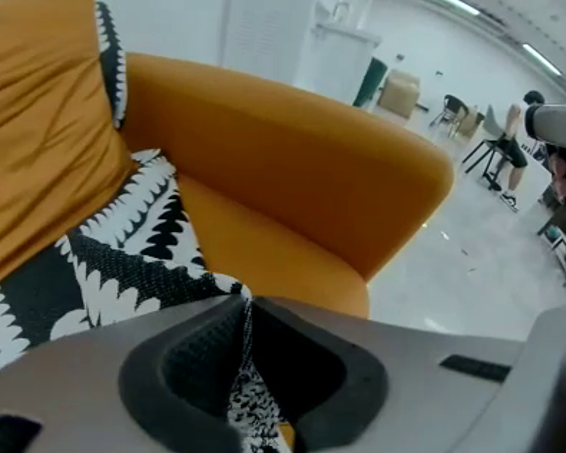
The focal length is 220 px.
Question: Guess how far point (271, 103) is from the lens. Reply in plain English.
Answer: The distance from the camera to point (271, 103) is 23.7cm.

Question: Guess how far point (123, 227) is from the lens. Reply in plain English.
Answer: The distance from the camera to point (123, 227) is 20.8cm.

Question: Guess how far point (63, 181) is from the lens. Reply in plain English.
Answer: The distance from the camera to point (63, 181) is 16.5cm.

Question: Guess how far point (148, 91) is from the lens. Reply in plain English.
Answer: The distance from the camera to point (148, 91) is 27.5cm.

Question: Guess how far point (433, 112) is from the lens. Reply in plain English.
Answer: The distance from the camera to point (433, 112) is 365.8cm.

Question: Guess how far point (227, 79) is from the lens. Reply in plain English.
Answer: The distance from the camera to point (227, 79) is 24.6cm.

